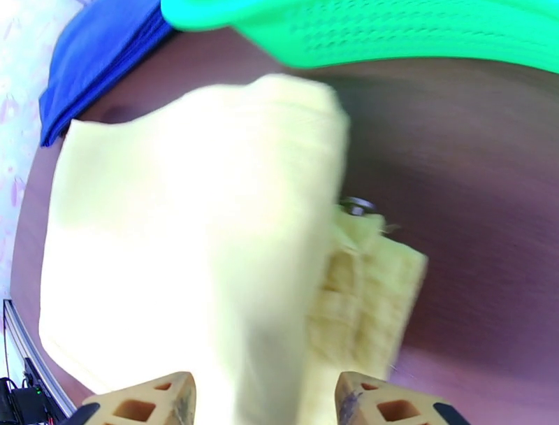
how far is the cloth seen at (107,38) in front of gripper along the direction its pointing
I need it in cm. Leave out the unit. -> 26.4
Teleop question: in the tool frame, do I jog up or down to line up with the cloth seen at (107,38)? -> up
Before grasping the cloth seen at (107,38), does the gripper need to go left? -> Yes.
